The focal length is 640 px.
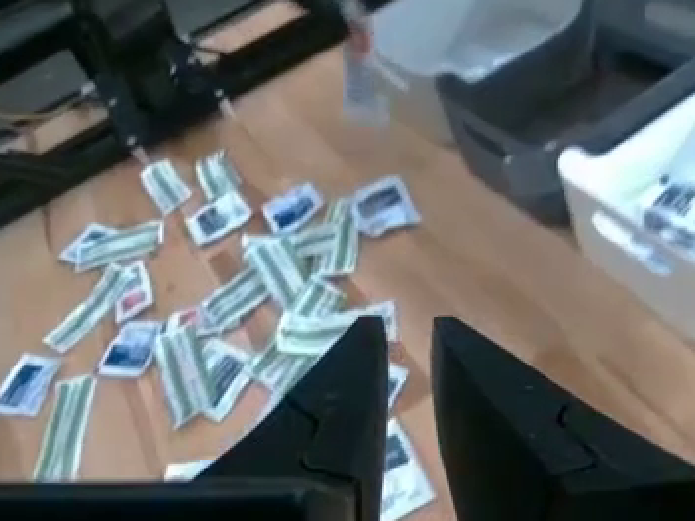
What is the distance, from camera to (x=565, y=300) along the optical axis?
1.383ft

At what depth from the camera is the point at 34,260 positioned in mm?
620

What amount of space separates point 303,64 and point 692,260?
0.518m

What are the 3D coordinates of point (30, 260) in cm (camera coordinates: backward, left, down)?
(-62.2, 30.7, -0.1)

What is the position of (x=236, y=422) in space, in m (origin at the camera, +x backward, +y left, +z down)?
(-0.432, 0.073, 0.107)

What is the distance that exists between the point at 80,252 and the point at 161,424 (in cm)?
23.5

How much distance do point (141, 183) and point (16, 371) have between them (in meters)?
0.223

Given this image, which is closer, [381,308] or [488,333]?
[488,333]

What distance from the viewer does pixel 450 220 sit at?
50.0 cm

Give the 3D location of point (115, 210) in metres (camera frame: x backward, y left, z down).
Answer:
(-0.638, 0.230, -0.050)

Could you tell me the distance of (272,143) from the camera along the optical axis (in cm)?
63.9

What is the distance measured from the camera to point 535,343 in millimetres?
407

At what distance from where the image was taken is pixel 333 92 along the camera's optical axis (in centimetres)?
67.2

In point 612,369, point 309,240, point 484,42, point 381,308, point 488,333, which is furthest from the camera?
point 484,42

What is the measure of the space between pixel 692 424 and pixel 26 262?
1.885ft

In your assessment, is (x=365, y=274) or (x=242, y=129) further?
(x=242, y=129)

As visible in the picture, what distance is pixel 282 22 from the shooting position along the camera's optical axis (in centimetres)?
81.8

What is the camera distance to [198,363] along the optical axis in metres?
0.472

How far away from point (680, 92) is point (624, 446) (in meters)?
0.430

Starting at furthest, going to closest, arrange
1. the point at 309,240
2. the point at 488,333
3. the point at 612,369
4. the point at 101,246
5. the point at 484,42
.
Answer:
the point at 484,42, the point at 101,246, the point at 309,240, the point at 488,333, the point at 612,369

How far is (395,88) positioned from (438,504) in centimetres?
34.6

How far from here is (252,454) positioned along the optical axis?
63mm

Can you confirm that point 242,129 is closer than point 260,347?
No
